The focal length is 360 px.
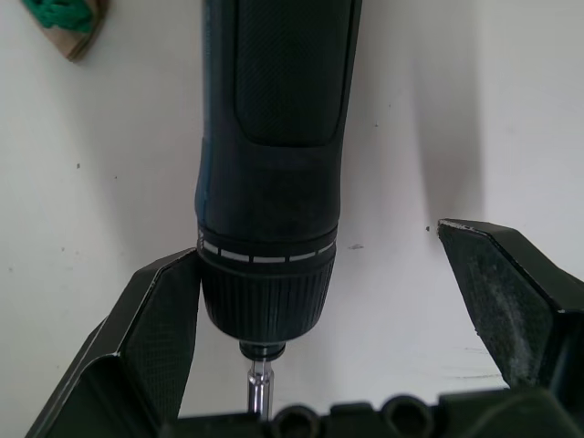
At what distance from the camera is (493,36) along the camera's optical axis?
0.313ft

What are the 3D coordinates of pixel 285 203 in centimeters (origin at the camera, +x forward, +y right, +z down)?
(8.1, -0.1, -0.3)

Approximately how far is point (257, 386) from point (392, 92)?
0.09 m

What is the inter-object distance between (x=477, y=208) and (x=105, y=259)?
13.1 centimetres

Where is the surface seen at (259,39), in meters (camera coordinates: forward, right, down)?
(0.069, -0.006, -0.035)

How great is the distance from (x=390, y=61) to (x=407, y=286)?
70mm

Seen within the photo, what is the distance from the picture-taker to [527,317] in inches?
2.61

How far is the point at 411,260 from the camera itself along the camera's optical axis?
0.382 feet

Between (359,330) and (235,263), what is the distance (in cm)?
6.0

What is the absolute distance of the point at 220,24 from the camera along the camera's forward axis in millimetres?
70

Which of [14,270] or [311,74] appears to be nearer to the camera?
[311,74]

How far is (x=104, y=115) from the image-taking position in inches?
4.51

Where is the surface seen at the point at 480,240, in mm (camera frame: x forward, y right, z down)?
(80, 43, 5)

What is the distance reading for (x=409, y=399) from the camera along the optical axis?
60 mm

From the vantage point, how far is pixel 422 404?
0.06 meters

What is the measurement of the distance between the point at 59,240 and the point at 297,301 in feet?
0.33

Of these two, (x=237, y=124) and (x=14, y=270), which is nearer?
(x=237, y=124)

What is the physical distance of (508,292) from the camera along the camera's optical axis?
2.80 inches

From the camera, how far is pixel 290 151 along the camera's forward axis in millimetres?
77

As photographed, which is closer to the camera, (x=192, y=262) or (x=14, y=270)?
(x=192, y=262)

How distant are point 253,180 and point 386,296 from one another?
6.7 centimetres
